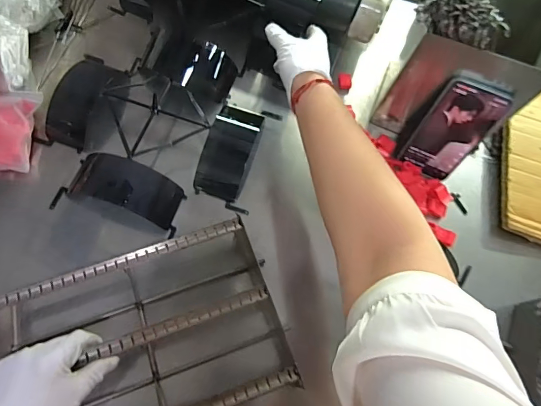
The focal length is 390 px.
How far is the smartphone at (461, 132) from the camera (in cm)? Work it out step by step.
Edges: (490, 82), (423, 172)
True size across the line of sight: about 15.3 cm
Size in pixels = sqrt((490 - 423)^2 + (172 - 82)^2) = 112 px
Depth = focal length * true size / size in pixels = 390 * 15.3 / 112 = 53.3 cm
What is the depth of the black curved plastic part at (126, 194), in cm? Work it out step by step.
Edges: (51, 202), (175, 231)
True size across the line of sight: about 18.3 cm
Size in pixels = sqrt((175 - 51)^2 + (231 - 202)^2) = 127 px
Depth = focal length * true size / size in pixels = 390 * 18.3 / 127 = 56.2 cm
